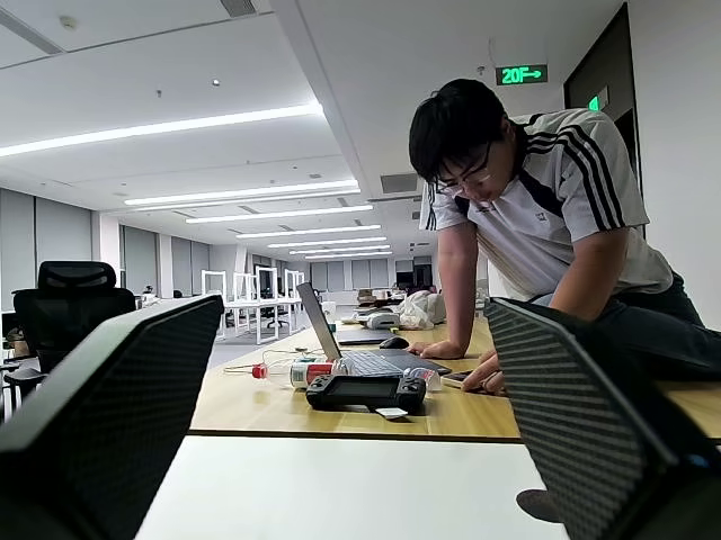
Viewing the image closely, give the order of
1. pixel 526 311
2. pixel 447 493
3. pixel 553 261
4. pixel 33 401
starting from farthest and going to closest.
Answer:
pixel 553 261
pixel 447 493
pixel 526 311
pixel 33 401

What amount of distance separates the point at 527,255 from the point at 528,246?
0.029 metres

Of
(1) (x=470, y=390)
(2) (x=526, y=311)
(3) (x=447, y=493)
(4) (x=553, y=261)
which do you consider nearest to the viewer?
(2) (x=526, y=311)

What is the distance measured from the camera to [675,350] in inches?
26.74

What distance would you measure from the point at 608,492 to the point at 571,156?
0.857 m

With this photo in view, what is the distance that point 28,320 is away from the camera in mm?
1272

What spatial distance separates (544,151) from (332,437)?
2.467 feet

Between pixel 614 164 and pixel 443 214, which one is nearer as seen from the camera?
pixel 614 164

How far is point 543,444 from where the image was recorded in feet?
0.236

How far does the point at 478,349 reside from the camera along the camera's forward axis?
1.048 meters

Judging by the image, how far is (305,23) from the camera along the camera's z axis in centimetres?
208.4

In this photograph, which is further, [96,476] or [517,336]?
[517,336]

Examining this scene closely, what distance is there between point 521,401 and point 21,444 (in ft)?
0.295

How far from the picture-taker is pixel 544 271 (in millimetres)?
909

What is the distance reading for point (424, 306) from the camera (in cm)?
172.0

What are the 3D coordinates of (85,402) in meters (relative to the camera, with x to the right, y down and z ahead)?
(-0.043, 0.018, 0.053)

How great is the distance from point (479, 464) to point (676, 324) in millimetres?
638

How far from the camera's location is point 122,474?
6.1 cm

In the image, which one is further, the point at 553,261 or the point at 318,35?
the point at 318,35

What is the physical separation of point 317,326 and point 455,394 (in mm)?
332

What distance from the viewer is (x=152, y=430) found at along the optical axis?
68mm

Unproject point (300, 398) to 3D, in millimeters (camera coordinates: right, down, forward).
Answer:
(-112, 203, 624)

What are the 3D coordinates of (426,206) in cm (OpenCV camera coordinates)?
(20.3, -25.5, 106.2)
